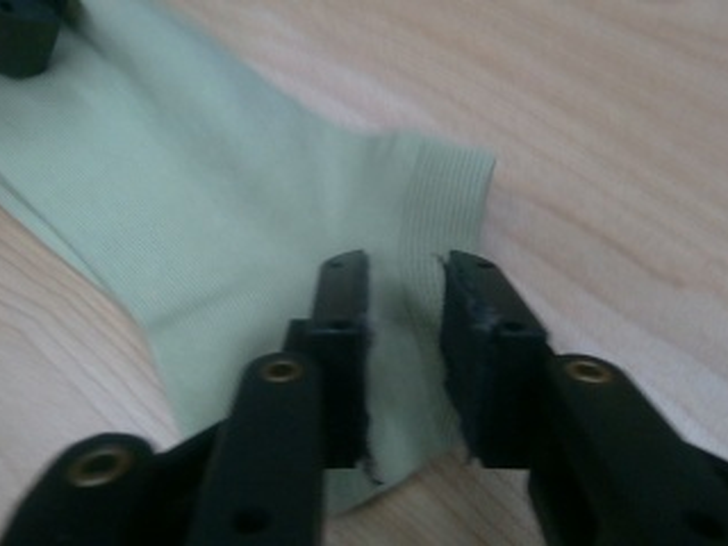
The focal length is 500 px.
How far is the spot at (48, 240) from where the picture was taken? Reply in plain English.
Approximately 13.4 centimetres.
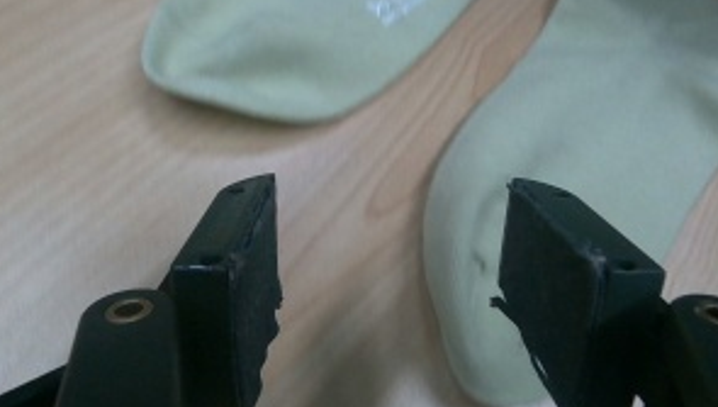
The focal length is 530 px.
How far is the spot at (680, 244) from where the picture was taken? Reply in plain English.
Approximately 16.5 centimetres.
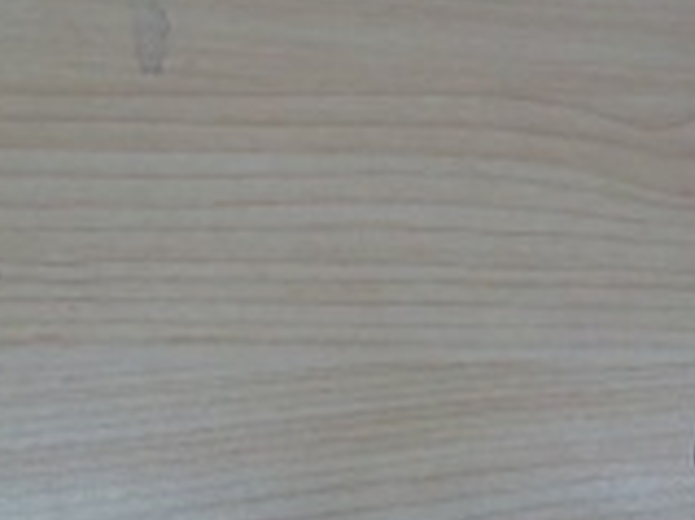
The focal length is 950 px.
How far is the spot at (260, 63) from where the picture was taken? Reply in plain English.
Approximately 23.7 centimetres.
